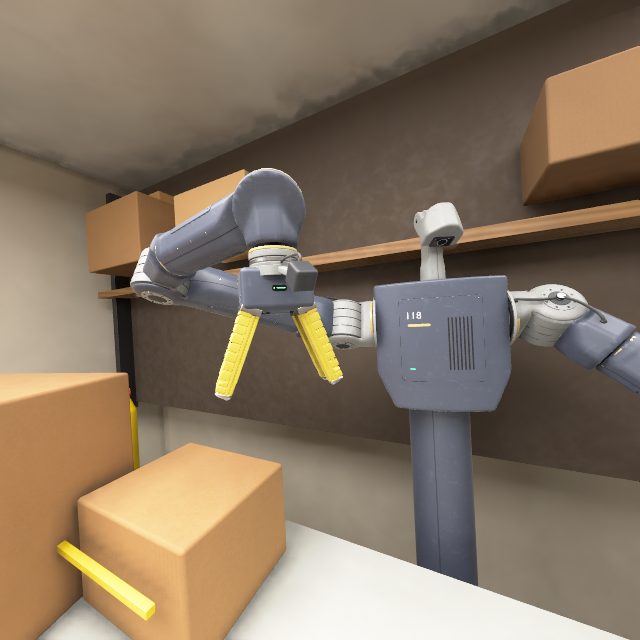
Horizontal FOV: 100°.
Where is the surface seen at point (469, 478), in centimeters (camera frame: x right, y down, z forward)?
(36.9, 39.1, 66.4)

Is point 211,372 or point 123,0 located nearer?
point 123,0

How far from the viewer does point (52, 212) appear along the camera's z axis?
166.9cm

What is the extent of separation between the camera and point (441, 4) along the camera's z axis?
3.036 feet

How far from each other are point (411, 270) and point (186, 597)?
1.036 metres

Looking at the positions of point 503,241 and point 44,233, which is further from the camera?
point 44,233

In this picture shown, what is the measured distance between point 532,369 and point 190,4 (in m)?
1.638

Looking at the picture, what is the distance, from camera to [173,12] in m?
0.906

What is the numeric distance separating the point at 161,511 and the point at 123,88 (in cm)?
163.8

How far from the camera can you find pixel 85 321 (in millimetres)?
1794

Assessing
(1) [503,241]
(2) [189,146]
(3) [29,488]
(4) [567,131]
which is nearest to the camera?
(3) [29,488]

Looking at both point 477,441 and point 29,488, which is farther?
point 477,441

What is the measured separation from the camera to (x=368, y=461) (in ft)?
4.739

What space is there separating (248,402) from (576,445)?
4.291ft

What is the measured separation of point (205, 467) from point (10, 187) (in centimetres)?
201.9

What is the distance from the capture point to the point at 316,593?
0.564m

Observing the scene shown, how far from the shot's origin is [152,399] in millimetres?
1795

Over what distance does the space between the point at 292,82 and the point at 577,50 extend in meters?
1.007

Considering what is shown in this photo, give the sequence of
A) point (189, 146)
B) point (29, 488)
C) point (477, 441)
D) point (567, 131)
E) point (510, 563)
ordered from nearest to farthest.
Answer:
point (29, 488), point (567, 131), point (477, 441), point (510, 563), point (189, 146)

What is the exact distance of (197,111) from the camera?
4.378 ft

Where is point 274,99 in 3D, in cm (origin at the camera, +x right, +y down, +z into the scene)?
(-21.8, -105.5, 128.7)

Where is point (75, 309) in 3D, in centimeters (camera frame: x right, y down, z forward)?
(-159.0, -6.8, 174.9)

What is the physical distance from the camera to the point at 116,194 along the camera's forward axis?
78.48 inches
